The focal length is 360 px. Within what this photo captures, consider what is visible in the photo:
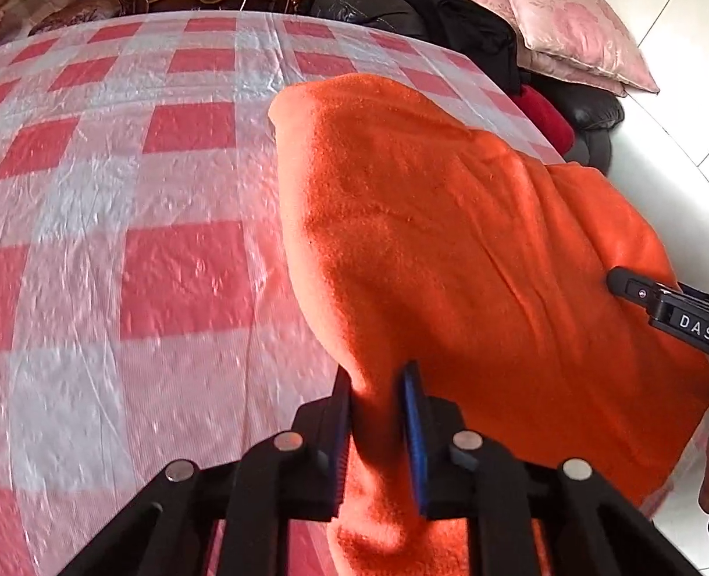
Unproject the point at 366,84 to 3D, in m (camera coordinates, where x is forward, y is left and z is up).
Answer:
(0.176, -0.005, 0.113)

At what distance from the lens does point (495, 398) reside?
0.440 feet

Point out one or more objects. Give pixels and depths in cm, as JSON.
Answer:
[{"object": "red-and-white checked bed cover", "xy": [91, 194], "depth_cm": 15.2}, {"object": "orange pants", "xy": [440, 229], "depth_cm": 16.1}]

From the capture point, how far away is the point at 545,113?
0.603 m

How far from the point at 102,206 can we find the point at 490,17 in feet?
2.734

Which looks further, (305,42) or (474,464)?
(305,42)

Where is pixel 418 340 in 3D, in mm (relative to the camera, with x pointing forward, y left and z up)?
(133, -24, -20)

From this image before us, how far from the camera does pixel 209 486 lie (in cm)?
6.8

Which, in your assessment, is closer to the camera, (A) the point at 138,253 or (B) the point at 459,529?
(B) the point at 459,529

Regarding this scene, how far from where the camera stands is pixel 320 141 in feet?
0.497

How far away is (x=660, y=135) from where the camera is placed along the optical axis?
2.175ft

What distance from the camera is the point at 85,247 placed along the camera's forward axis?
136mm

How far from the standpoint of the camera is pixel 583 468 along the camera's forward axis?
60mm

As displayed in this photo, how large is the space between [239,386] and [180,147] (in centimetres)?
14.7

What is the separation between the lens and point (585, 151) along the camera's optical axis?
78.3 centimetres

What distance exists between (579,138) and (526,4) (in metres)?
0.397

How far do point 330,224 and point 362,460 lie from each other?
87 mm

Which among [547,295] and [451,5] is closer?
[547,295]
